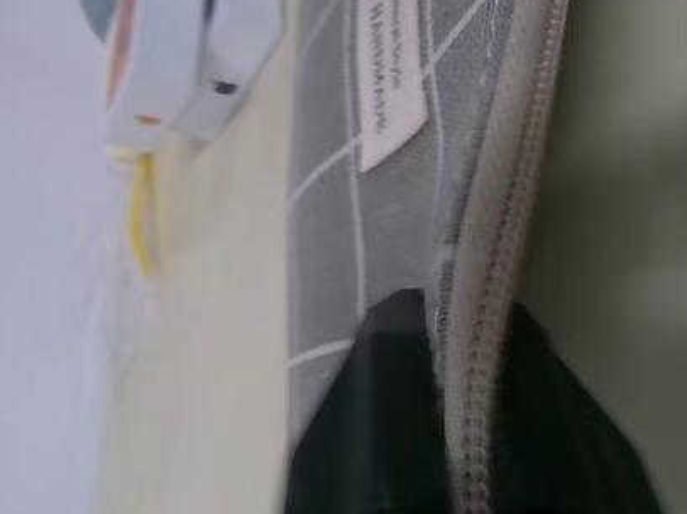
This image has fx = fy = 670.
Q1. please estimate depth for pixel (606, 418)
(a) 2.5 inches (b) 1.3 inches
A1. (a) 2.5 inches

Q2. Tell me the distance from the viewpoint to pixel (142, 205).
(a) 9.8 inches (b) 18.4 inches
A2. (b) 18.4 inches

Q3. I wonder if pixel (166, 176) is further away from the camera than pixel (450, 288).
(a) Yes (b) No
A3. (a) Yes

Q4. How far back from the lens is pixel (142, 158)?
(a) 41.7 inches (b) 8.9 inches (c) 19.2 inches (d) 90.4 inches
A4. (c) 19.2 inches

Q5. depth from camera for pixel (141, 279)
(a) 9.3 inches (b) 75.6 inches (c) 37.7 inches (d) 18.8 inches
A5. (d) 18.8 inches

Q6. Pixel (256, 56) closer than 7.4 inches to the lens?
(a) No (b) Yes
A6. (a) No

